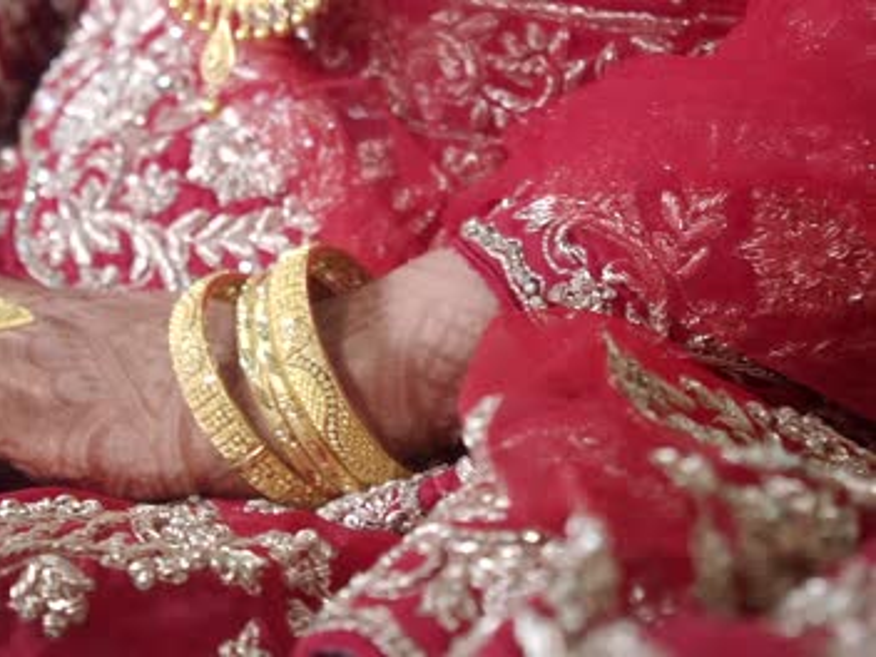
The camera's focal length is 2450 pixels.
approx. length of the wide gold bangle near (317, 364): 6 centimeters
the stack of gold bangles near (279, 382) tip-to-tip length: 6 centimeters
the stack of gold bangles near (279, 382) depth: 64 centimeters
